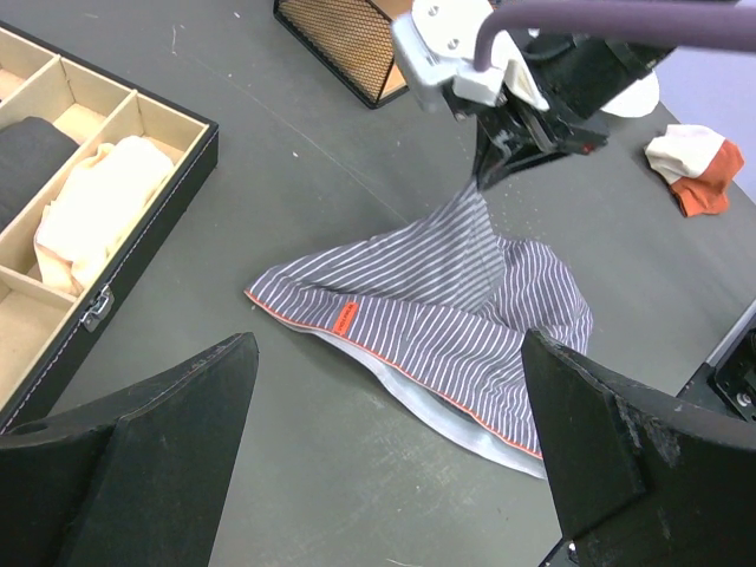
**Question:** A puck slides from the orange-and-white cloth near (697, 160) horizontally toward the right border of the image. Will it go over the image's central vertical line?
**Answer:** No

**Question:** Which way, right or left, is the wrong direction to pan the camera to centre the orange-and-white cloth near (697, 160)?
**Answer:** Left

